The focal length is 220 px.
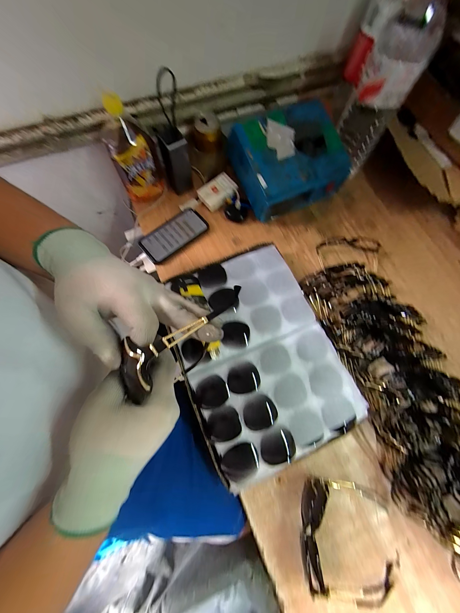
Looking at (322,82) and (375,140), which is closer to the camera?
(375,140)

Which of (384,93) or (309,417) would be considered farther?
(384,93)

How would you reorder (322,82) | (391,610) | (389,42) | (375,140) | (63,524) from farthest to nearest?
(322,82)
(375,140)
(389,42)
(391,610)
(63,524)

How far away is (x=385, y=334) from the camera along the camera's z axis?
1.422 ft

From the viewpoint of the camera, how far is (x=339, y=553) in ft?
1.177

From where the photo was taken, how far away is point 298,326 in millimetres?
418

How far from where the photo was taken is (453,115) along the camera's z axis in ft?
1.583

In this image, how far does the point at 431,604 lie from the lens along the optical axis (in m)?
0.349

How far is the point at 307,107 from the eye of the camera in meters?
0.504

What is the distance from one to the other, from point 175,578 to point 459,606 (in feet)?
1.529

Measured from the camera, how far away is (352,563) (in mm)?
357

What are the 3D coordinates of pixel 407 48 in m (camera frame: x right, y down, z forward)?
(0.328, -0.479, 0.401)

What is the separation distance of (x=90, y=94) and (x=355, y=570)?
955 mm

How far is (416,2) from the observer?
15.62 inches

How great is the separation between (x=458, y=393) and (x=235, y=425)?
15.92 inches

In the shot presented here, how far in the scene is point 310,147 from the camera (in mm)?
526

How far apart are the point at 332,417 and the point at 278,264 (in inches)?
11.71

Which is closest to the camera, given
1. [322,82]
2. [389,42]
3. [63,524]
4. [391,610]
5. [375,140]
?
[63,524]

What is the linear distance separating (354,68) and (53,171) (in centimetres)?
79.6

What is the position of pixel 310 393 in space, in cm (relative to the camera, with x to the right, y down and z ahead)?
(14.2, 15.2, 38.0)

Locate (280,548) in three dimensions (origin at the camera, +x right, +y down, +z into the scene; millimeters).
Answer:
(86, 413, 368)

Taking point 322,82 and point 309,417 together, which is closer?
point 309,417

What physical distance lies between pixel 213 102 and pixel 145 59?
15.0 cm
